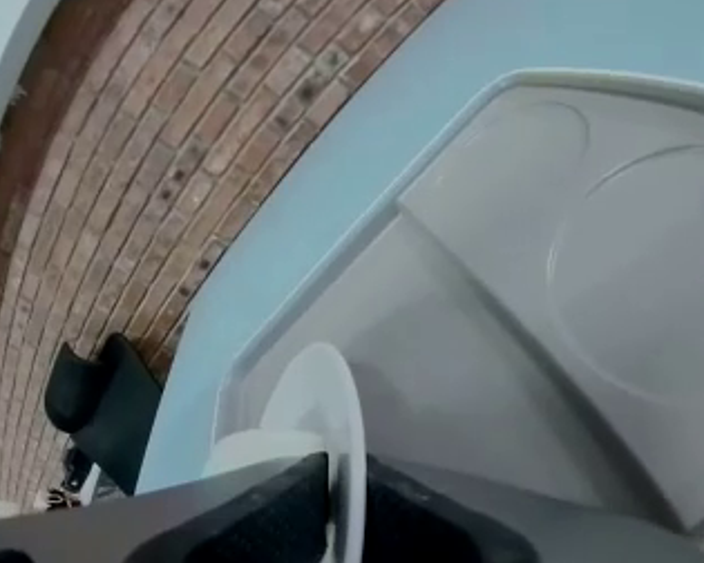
Point (86,121) sits six hundred thirty-seven millimetres from the camera.
A string stretched from point (88,463) to point (86,121) would measure one thousand one hundred fifty-six millimetres.
In the real scene, point (197,311) and point (32,387) are separated by nine hundred seventy-five millimetres, point to point.
